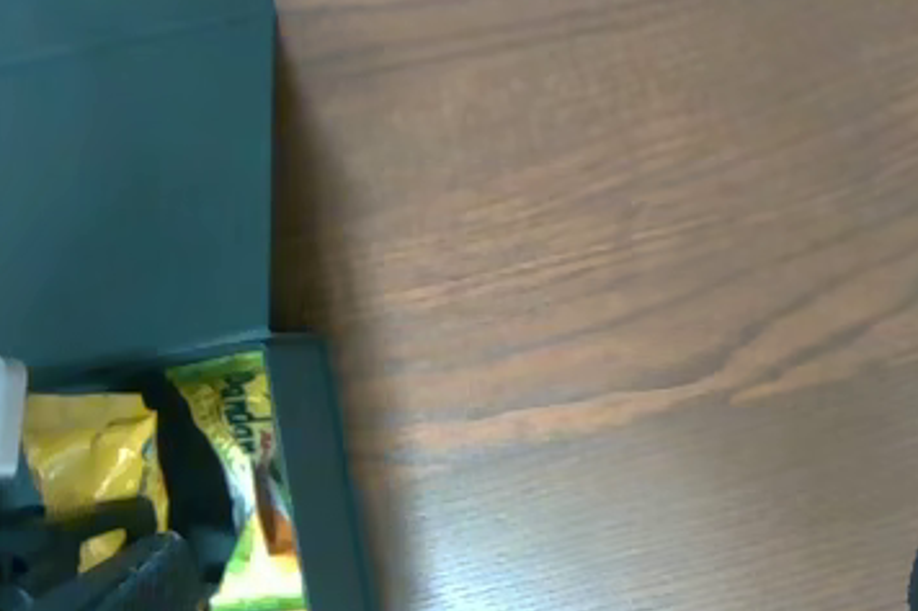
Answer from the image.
### Would the box at 60,233 have to move rightward in the picture to reach its centre?
[A] yes [B] no
A

### Placing a thin print of this photo face down on a lightbox and looking down through the paper, which side would the box at 60,233 appear on: right or left?
[A] left [B] right
B

